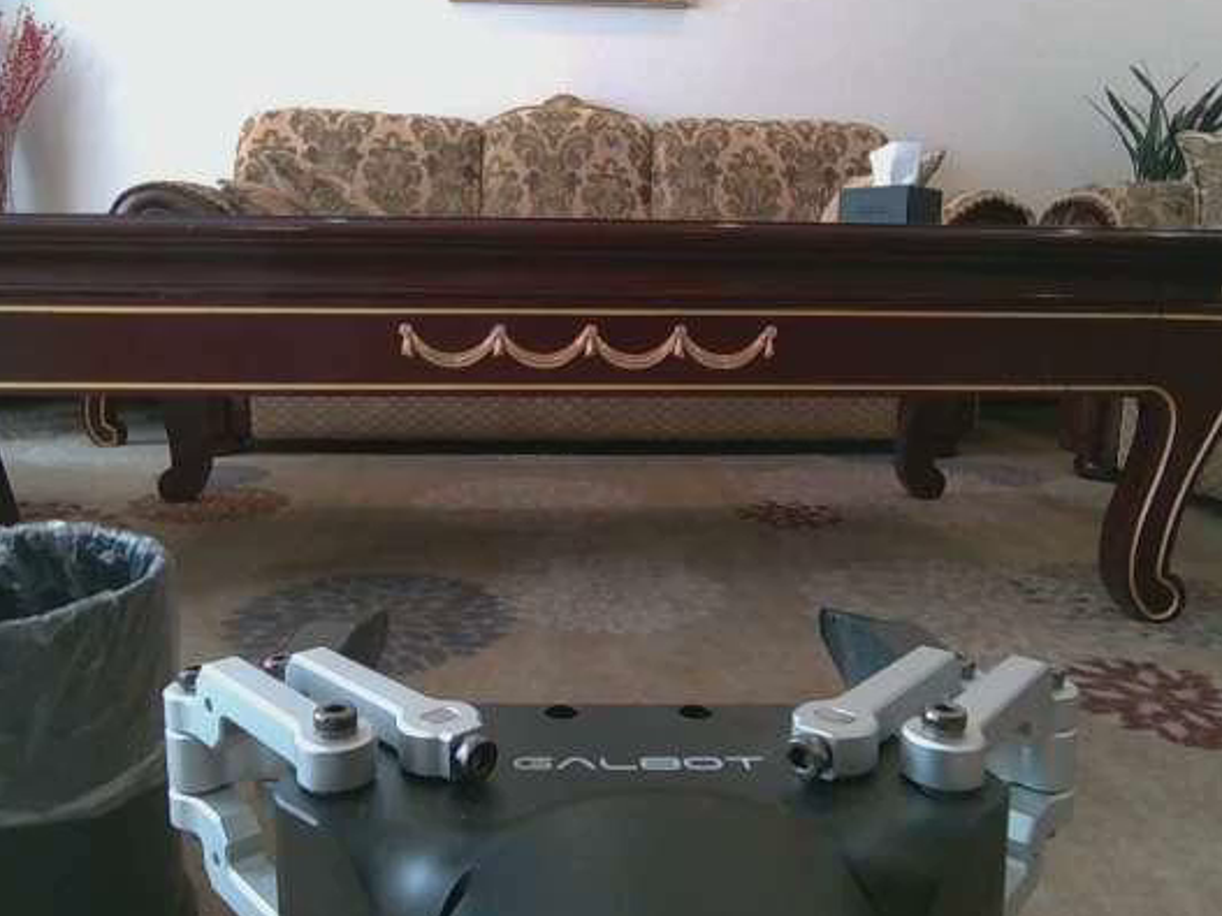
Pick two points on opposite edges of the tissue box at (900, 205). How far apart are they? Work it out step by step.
Real size ≈ 15.2 cm
Opposite edges: (840, 205), (940, 205)
Apparent size = 940 - 840 = 100 px
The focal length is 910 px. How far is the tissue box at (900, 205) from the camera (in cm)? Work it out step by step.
Depth = focal length · real size / apparent size = 910 · 15.2 / 100 = 138.3 cm
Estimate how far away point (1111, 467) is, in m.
1.985
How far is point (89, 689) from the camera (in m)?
0.505
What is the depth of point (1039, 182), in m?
3.159
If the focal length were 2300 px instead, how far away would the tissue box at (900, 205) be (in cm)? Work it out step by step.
Depth = focal length · real size / apparent size = 2300 · 15.2 / 100 = 349.6 cm
